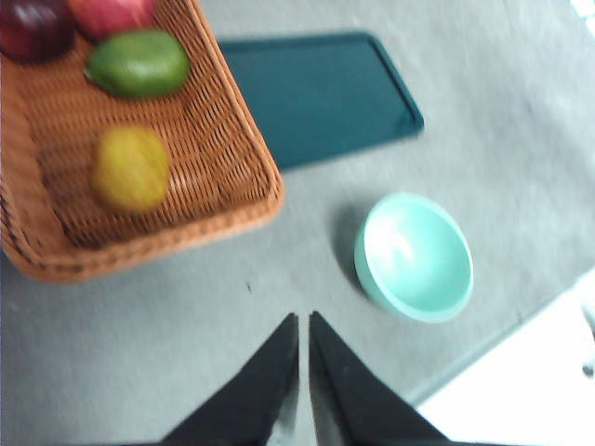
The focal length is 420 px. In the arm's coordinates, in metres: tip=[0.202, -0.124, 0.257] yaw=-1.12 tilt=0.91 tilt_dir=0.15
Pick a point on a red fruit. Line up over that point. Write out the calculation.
Red fruit: pixel (102, 19)
Spot straight below the gripper: (194, 404)
Gap right in the image ≈ -0.119 m
Gap up in the image ≈ 0.282 m
Image right, in the arm's axes = (cos(yaw), sin(yaw)) = (cos(-1.12), sin(-1.12)) = (0.436, -0.900)
Image up, in the arm's axes = (-sin(yaw), cos(yaw)) = (0.900, 0.436)
Move = gap right × image right + gap up × image up = -0.119 × (0.436, -0.900) + 0.282 × (0.900, 0.436) = (0.202, 0.230) m
Target = tip + move = (0.202, -0.124) + (0.202, 0.230) = (0.404, 0.106) m
Length of the move = √(0.202² + 0.230²) = 0.306 m
Lined up before moving (within 0.02 m)? 0.306 ≥ 0.02, so no
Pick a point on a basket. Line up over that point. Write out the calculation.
Basket: pixel (60, 237)
Spot straight below the gripper: (194, 404)
Gap right in the image ≈ -0.113 m
Gap up in the image ≈ 0.108 m
Image right, in the arm's axes = (cos(yaw), sin(yaw)) = (cos(-1.12), sin(-1.12)) = (0.436, -0.900)
Image up, in the arm's axes = (-sin(yaw), cos(yaw)) = (0.900, 0.436)
Move = gap right × image right + gap up × image up = -0.113 × (0.436, -0.900) + 0.108 × (0.900, 0.436) = (0.048, 0.149) m
Target = tip + move = (0.202, -0.124) + (0.048, 0.149) = (0.250, 0.025) m
Length of the move = √(0.048² + 0.149²) = 0.157 m
Lined up before moving (within 0.02 m)? 0.157 ≥ 0.02, so no
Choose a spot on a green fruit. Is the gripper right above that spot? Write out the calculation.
Green fruit: pixel (137, 64)
Spot straight below the gripper: (194, 404)
Gap right in the image ≈ -0.086 m
Gap up in the image ≈ 0.245 m
Image right, in the arm's axes = (cos(yaw), sin(yaw)) = (cos(-1.12), sin(-1.12)) = (0.436, -0.900)
Image up, in the arm's axes = (-sin(yaw), cos(yaw)) = (0.900, 0.436)
Move = gap right × image right + gap up × image up = -0.086 × (0.436, -0.900) + 0.245 × (0.900, 0.436) = (0.183, 0.184) m
Target = tip + move = (0.202, -0.124) + (0.183, 0.184) = (0.385, 0.060) m
Length of the move = √(0.183² + 0.184²) = 0.260 m
Lined up (within 0.02 m)? 0.260 ≥ 0.02, so no
